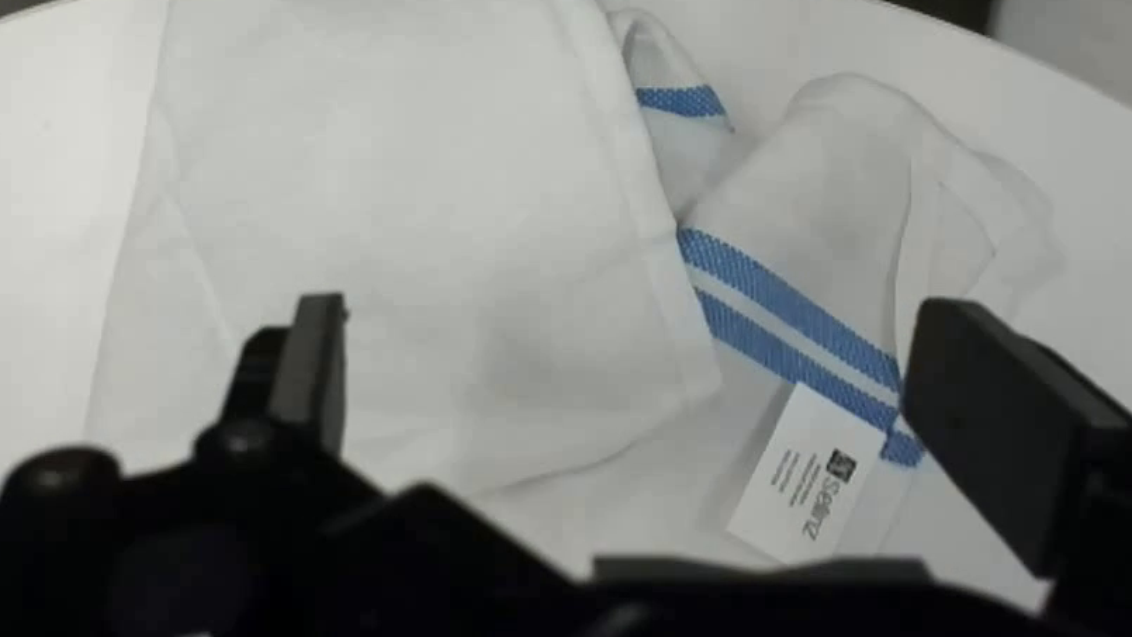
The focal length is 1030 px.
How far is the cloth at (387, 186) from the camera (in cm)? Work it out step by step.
Real span ≈ 16.9 cm
Opposite edges: (118, 260), (640, 117)
Span in pixels = √((640 - 118)² + (260 - 117)²) = 541 px
Distance from the camera = focal length × real span / span in pixels = 1030 × 16.9 / 541 = 32.2 cm
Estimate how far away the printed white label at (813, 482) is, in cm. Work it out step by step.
Real span ≈ 3.2 cm
Opposite edges: (761, 458), (854, 502)
Span in pixels = √((854 - 761)² + (502 - 458)²) = 103 px
Distance from the camera = focal length × real span / span in pixels = 1030 × 3.2 / 103 = 32.0 cm
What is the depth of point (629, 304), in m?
0.299
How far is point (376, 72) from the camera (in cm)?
32.1
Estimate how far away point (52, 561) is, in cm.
9.3
